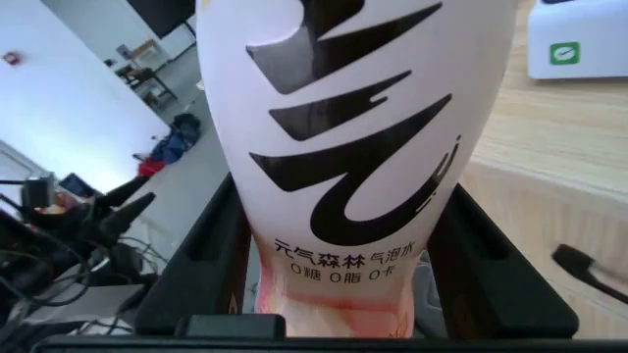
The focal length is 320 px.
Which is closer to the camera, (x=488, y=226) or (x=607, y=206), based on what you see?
(x=488, y=226)

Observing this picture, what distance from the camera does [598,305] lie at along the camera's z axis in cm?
26.4

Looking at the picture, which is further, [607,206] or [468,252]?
[607,206]

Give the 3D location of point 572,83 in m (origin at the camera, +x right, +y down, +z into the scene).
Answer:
(0.211, -0.075, 0.258)

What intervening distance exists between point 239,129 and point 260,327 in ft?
0.129

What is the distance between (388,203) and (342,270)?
0.080 feet

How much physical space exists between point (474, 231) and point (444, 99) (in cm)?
4.4

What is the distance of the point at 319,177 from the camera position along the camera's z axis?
0.223ft

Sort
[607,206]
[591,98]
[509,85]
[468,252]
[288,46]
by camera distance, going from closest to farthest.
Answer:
1. [288,46]
2. [468,252]
3. [607,206]
4. [591,98]
5. [509,85]

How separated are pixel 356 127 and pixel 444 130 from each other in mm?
18

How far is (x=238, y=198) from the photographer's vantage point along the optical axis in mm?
97

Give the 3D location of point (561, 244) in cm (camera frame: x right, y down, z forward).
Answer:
(18.6, 5.1, 23.7)

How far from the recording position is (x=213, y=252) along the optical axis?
8.3cm

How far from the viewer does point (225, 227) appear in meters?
0.088

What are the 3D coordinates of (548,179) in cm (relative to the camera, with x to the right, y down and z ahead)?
(16.3, 0.2, 22.0)

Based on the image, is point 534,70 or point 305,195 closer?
point 305,195

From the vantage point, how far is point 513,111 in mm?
274

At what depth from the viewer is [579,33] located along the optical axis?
0.220 m

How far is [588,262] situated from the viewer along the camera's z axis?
0.228m

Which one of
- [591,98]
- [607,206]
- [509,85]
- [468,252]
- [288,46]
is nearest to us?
[288,46]

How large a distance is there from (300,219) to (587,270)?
0.266m

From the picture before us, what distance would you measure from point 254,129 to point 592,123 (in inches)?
10.64

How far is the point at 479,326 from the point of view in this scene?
7.1 cm
